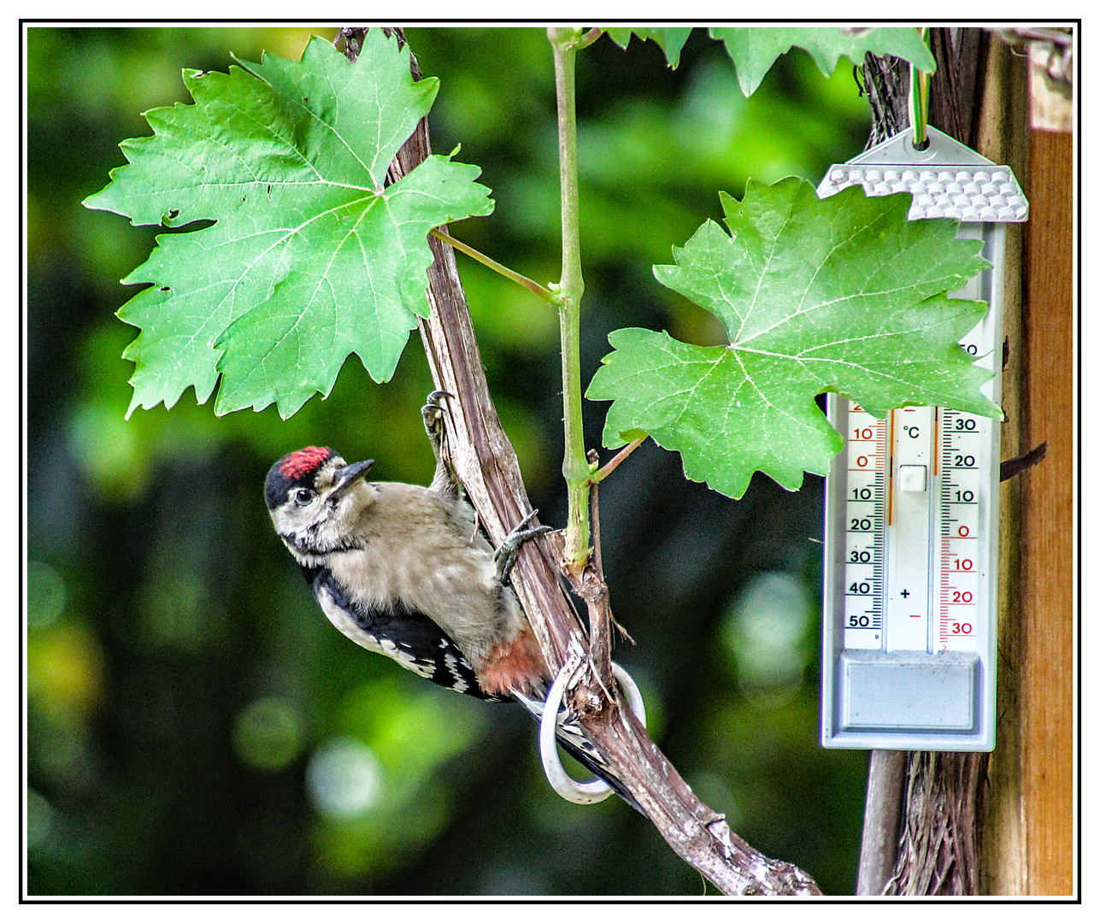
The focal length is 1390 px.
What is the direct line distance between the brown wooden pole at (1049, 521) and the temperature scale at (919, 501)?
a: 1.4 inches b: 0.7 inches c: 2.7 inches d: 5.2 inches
c
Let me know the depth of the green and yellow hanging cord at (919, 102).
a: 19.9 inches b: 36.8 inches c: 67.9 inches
a
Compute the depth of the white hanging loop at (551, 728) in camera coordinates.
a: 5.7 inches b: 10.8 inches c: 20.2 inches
c
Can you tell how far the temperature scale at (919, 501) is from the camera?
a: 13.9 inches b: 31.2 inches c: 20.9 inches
c
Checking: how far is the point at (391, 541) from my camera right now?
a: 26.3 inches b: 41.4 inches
a
